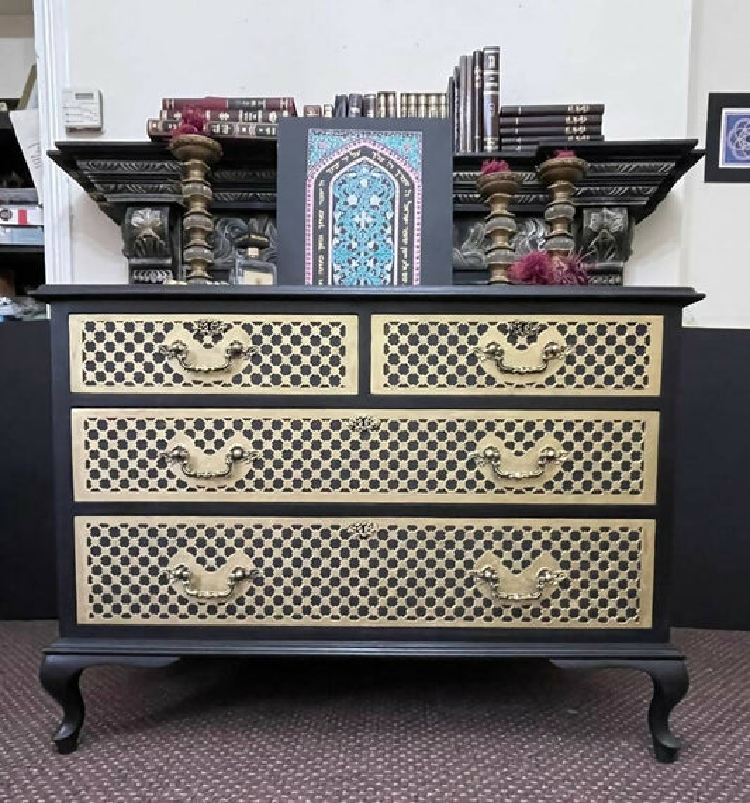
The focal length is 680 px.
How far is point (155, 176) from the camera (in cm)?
138.3
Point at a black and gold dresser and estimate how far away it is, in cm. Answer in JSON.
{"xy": [366, 477], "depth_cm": 105.0}
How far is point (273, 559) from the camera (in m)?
1.056
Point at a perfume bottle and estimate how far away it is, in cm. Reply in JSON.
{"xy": [252, 263], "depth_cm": 122.2}
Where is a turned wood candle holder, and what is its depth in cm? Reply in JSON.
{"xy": [197, 201], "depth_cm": 124.8}
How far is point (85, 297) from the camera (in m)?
1.024
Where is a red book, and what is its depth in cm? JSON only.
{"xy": [227, 114], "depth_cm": 135.9}
